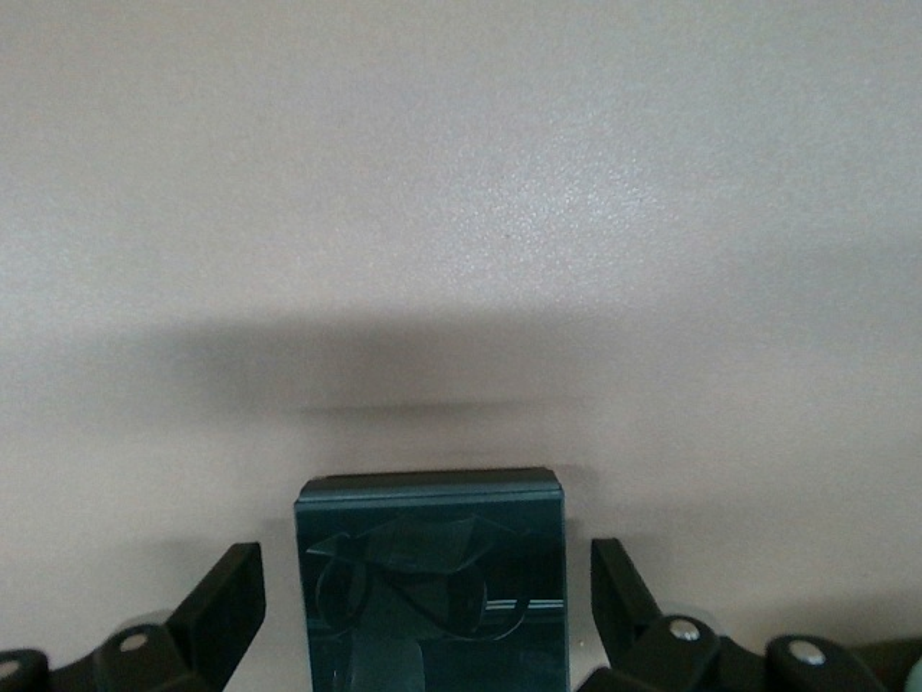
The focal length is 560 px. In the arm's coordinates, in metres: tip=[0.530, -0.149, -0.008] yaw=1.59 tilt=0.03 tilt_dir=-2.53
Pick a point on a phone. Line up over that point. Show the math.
Phone: at (430, 578)
Spot straight below the gripper: (427, 551)
Gap right in the image ≈ 0.002 m
Gap up in the image ≈ 0.005 m (measured in the arm's xy plane; from this camera angle, the point appears below the landing spot)
Image right, in the arm's axes = (cos(yaw), sin(yaw)) = (cos(1.59), sin(1.59)) = (-0.019, 1.000)
Image up, in the arm's axes = (-sin(yaw), cos(yaw)) = (-1.000, -0.019)
Move = gap right * image right + gap up * image up = 0.002 * (-0.019, 1.000) + 0.005 * (-1.000, -0.019) = (-0.005, 0.002) m
Goal = tip + move = (0.530, -0.149) + (-0.005, 0.002) = (0.525, -0.147) m
Length of the move = sqrt((-0.005)^2 + 0.002^2) = 0.005 m
Already lined up (within 0.02 m)? 0.005 < 0.02, so yes
